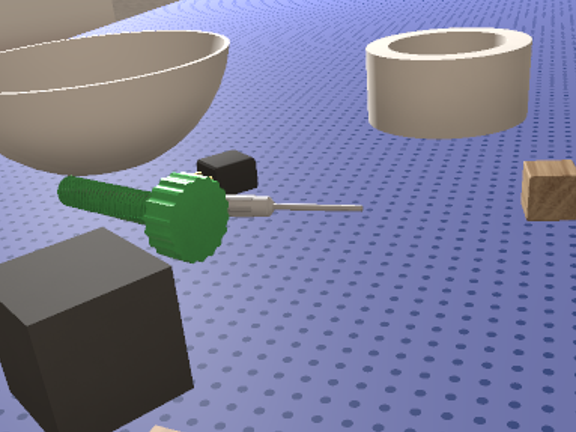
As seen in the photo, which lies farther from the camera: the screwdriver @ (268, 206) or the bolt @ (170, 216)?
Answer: the screwdriver
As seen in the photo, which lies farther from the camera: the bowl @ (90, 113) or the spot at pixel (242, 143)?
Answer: the spot at pixel (242, 143)
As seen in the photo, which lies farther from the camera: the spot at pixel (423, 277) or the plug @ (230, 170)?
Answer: the plug @ (230, 170)
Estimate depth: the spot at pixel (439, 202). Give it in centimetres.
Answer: 35.4 cm
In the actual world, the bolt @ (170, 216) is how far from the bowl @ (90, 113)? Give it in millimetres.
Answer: 116 mm
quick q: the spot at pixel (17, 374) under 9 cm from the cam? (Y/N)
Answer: N
